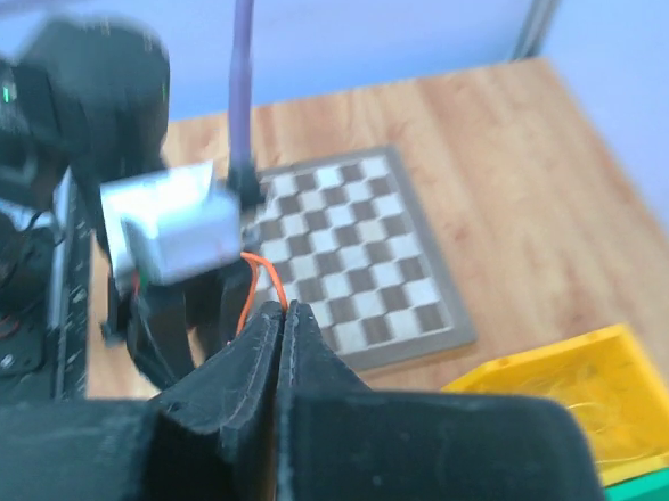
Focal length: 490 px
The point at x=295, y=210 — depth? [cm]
Estimated at 60.9 cm.
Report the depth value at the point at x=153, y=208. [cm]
Approximately 18.7 cm.
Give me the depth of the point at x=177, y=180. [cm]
20.8 cm or so.
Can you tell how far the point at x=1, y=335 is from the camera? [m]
I'd estimate 0.538 m.
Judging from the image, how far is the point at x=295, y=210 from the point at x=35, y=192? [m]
~0.359 m
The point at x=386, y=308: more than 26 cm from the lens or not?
yes
